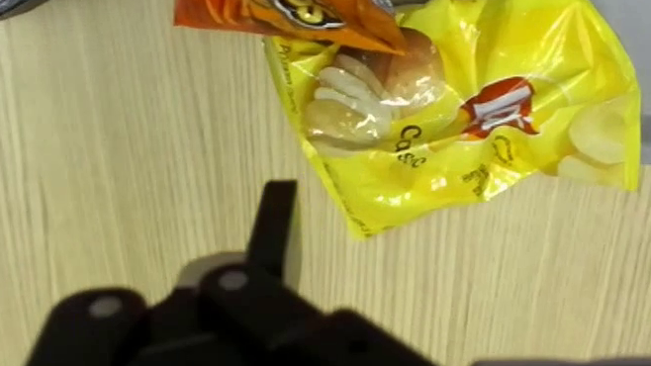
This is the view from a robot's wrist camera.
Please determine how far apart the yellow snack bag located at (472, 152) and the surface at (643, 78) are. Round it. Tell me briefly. Looks like 4 inches.
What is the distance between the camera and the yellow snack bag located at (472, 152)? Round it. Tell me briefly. I'd say 13 inches.
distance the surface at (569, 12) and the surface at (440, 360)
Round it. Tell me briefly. They're about 9 inches apart.
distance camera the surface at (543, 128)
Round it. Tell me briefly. Approximately 12 inches.
